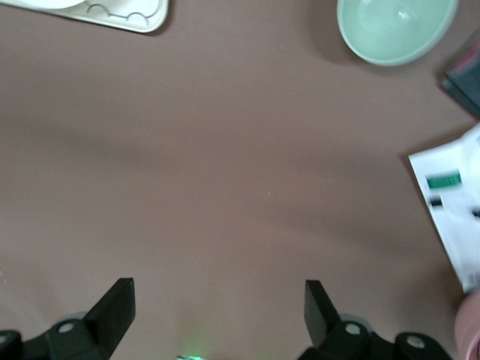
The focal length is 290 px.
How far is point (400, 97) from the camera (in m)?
0.392
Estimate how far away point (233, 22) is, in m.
0.382
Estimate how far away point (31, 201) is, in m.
0.518
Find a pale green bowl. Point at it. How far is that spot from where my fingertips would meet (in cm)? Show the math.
Where the fingertips would meet: pixel (222, 287), depth ≈ 16.4 cm
Pale green bowl: pixel (388, 33), depth ≈ 35.8 cm
Ahead = object depth − fingertip depth = 35.8 − 16.4 = 19.4 cm
Right of the fingertips ≈ 19.4 cm
Down from the fingertips ≈ -24.4 cm
Straight-line distance = √(ahead² + right² + down²) = √(19.4² + 19.4² + (-24.4)²) = 36.7 cm
